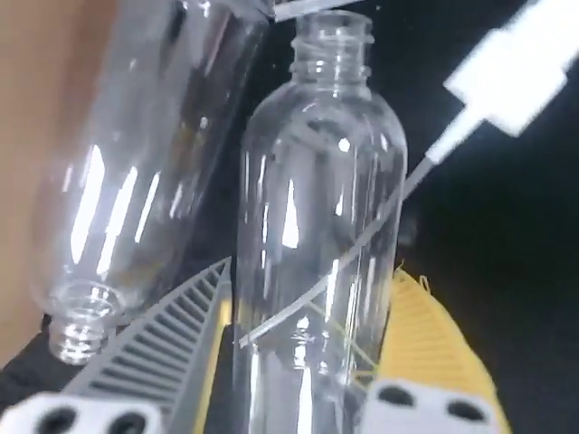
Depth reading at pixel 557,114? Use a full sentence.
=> Pixel 557,114 appears at a camera distance of 124 millimeters.
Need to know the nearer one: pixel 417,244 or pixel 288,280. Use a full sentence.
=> Checking pixel 417,244 against pixel 288,280, the one with less depth is pixel 288,280.
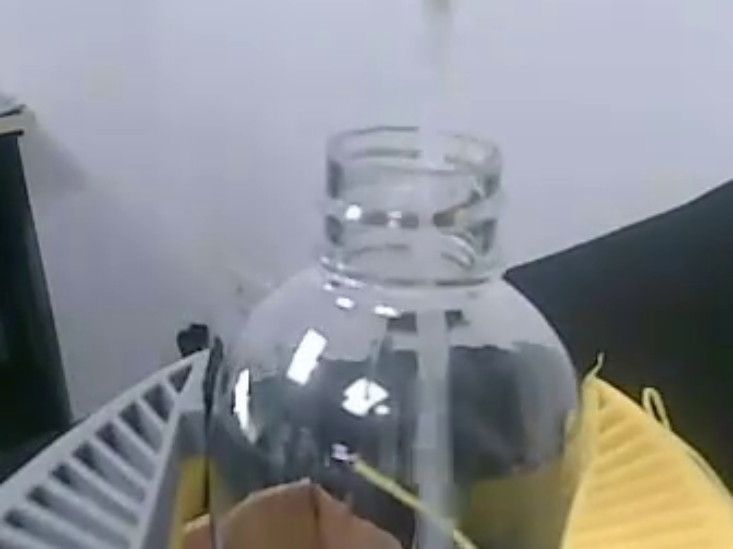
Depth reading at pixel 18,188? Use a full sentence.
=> Pixel 18,188 appears at a camera distance of 1455 millimeters.
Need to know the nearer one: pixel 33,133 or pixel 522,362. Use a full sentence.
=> Checking pixel 33,133 against pixel 522,362, the one with less depth is pixel 522,362.
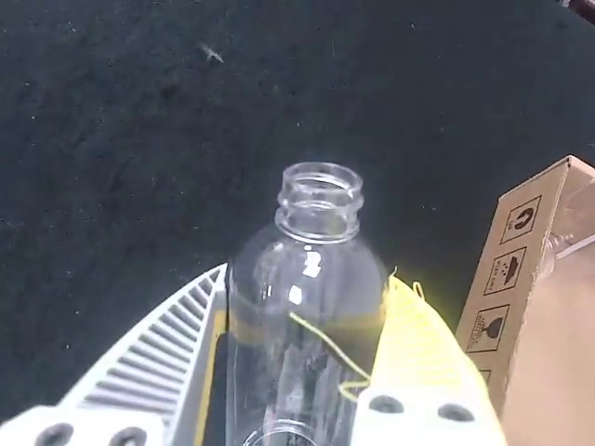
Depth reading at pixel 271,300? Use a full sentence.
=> Pixel 271,300 appears at a camera distance of 108 millimeters.
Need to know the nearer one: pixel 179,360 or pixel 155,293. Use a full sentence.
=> Checking pixel 179,360 against pixel 155,293, the one with less depth is pixel 179,360.
